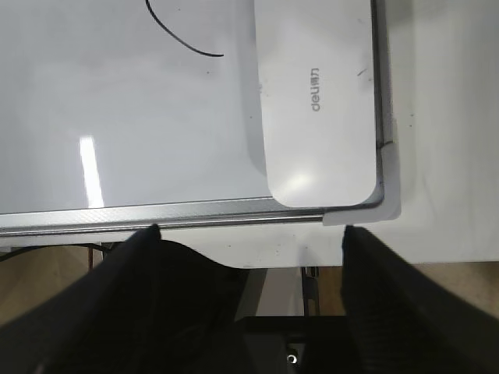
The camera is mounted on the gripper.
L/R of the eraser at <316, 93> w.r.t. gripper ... right
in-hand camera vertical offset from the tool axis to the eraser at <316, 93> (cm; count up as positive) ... 2.7
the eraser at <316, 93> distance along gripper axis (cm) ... 10.3
